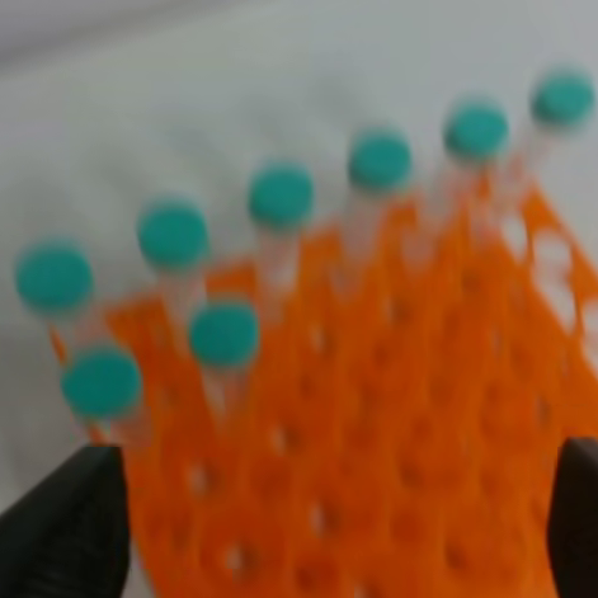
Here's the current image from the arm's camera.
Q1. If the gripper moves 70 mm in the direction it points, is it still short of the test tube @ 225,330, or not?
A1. Yes

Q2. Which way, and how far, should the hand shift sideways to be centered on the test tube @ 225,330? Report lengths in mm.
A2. Left: 34 mm

